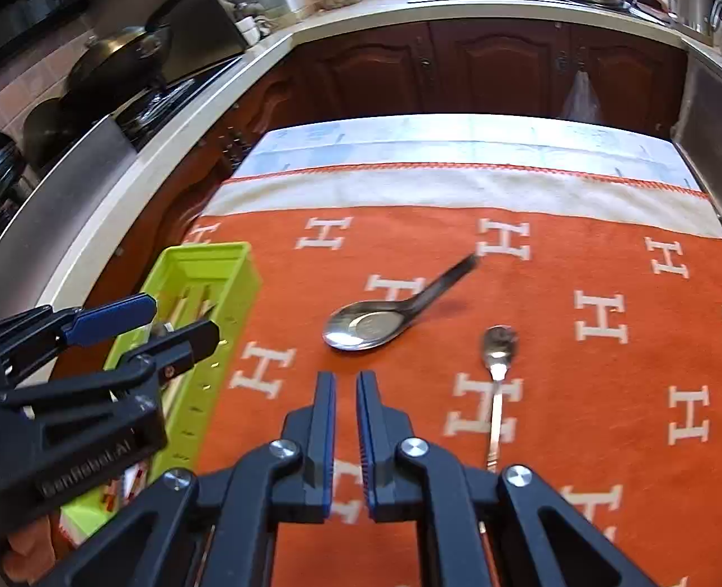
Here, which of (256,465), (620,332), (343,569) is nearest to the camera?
(256,465)

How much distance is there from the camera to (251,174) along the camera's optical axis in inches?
17.90

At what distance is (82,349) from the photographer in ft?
1.011

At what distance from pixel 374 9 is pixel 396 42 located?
132 mm

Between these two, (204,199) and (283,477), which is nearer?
(283,477)

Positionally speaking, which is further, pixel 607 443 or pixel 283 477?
pixel 607 443

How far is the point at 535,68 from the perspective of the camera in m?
0.643

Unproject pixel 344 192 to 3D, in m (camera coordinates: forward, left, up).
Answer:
(0.367, 0.018, 0.111)

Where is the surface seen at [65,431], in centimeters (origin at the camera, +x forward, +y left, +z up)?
(6.5, 8.4, -4.0)

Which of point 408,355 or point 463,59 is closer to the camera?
point 408,355

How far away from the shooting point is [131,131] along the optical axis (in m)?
0.453

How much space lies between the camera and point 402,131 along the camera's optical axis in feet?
1.394

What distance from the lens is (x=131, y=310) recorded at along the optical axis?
158 mm

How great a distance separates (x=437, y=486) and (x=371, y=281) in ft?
0.762

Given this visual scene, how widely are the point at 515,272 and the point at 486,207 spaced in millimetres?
79

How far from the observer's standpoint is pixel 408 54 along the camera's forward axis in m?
0.701

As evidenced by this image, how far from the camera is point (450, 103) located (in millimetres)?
792

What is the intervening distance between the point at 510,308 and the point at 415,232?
0.114 meters

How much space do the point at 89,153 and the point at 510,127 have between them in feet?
1.851

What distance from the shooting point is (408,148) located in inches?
15.60

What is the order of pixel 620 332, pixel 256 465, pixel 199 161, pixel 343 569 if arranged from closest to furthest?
pixel 256 465, pixel 343 569, pixel 620 332, pixel 199 161

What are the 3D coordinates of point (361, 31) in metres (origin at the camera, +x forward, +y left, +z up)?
(0.666, -0.012, 0.647)

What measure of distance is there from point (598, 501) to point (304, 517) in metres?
0.202
